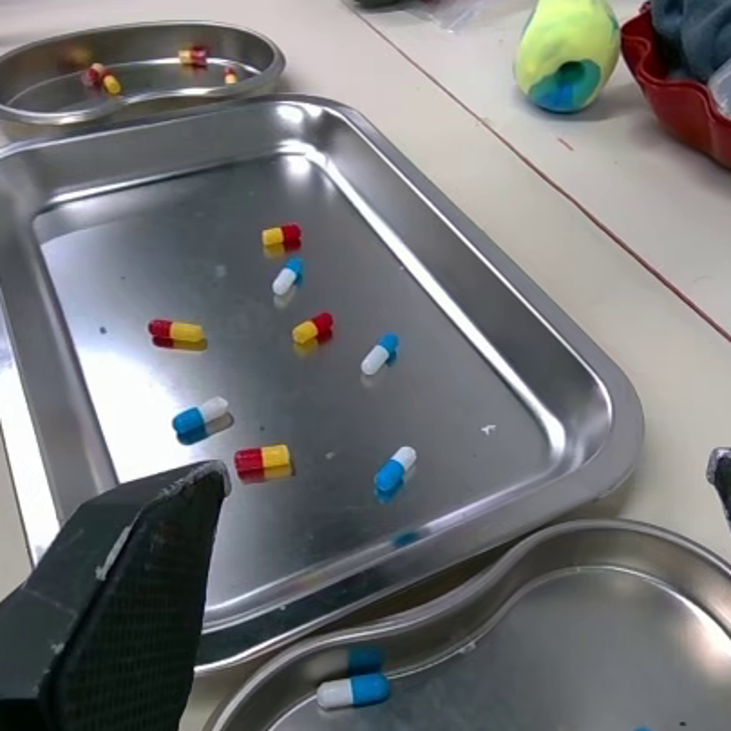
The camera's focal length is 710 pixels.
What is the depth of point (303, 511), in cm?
24.4
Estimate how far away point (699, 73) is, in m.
0.403
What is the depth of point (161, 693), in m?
0.076
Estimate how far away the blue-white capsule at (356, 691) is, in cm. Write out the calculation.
Real size ≈ 2.1 cm
Edge pixels: (317, 699), (389, 685)
Size in pixels = √((389 − 317)² + (699 − 685)²) = 73 px
Distance = focal length × real size ÷ size in pixels = 710 × 2.1 ÷ 73 = 20.4 cm
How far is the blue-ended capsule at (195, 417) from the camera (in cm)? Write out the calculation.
Real size ≈ 2.2 cm
Edge pixels: (174, 429), (227, 402)
Size in pixels = √((227 − 174)² + (429 − 402)²) = 59 px
Distance = focal length × real size ÷ size in pixels = 710 × 2.2 ÷ 59 = 26.5 cm
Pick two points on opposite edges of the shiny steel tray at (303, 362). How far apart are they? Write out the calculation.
Real size ≈ 20.9 cm
Edge pixels: (2, 431), (554, 306)
Size in pixels = √((554 − 2)² + (431 − 306)²) = 566 px
